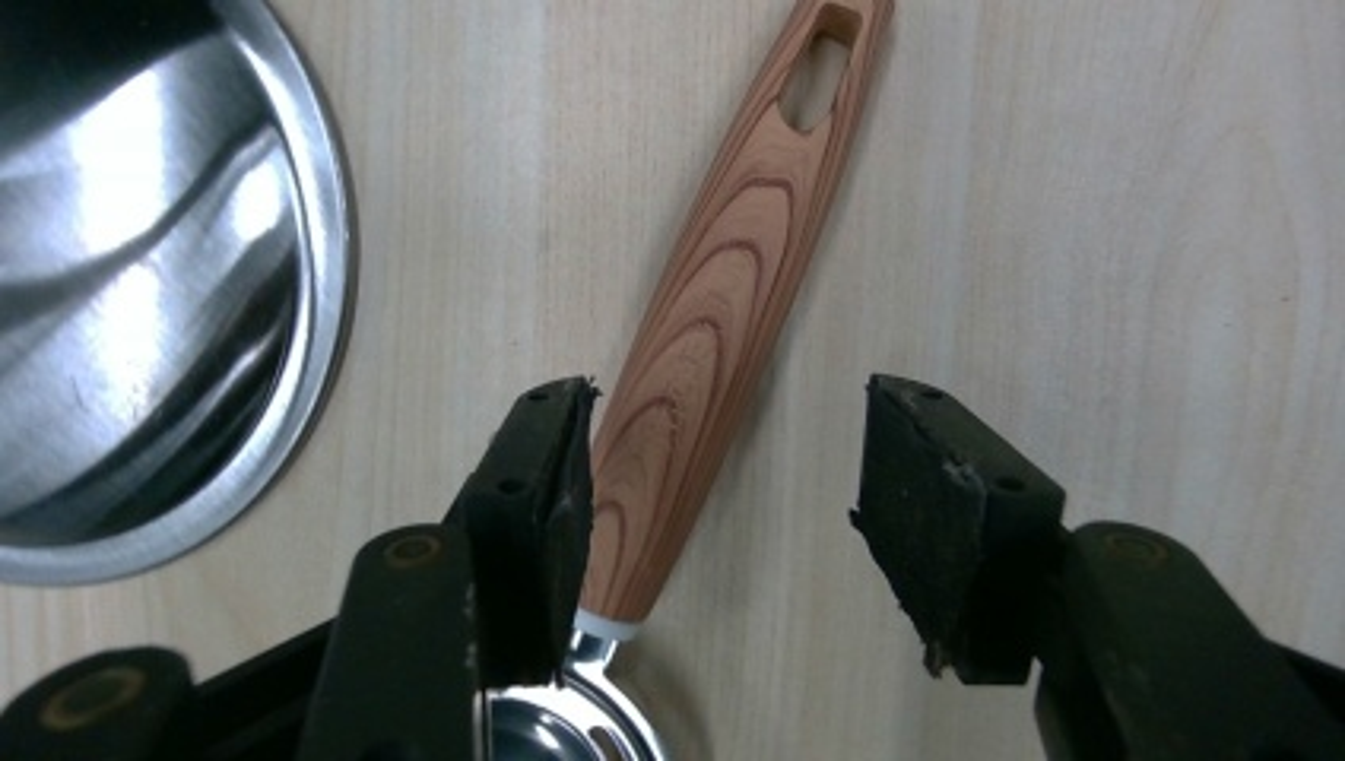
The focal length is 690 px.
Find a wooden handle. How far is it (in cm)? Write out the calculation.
Location: (724, 290)
Edges: (665, 276), (778, 326)
Apparent span = sqrt((778 - 665)^2 + (326 - 276)^2) = 124 px
Actual span ≈ 2.3 cm
Depth = focal length * actual span / apparent span = 690 * 2.3 / 124 = 12.8 cm
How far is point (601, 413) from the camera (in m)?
0.143
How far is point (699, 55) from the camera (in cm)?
13.6
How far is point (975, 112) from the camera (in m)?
0.133
